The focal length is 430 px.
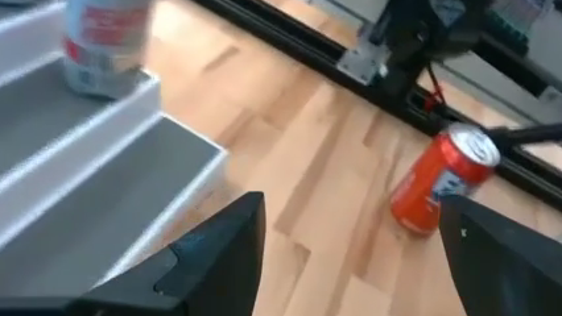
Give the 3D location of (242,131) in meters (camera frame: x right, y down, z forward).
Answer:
(-0.043, -0.031, 0.485)

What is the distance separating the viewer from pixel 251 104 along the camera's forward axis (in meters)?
0.519

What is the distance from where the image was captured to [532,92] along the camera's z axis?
79.4 centimetres

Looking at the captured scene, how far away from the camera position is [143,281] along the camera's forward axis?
0.065 m

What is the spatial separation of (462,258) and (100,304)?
0.248 ft

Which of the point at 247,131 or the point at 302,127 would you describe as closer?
the point at 247,131

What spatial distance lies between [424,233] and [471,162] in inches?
4.56

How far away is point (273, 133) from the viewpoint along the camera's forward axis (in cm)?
49.9

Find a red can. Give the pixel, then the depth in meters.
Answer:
[445,178], 0.400 meters

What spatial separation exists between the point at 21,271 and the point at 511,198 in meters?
0.559

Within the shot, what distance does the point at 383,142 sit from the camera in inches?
21.85

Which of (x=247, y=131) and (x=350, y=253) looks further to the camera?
(x=247, y=131)

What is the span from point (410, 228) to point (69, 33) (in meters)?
0.362

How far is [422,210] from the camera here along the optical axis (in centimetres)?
43.1

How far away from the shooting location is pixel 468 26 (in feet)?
1.639

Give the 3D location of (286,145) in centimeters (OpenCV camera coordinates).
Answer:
(0.8, -1.5, 49.2)

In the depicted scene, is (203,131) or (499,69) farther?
(499,69)

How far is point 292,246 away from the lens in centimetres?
40.4
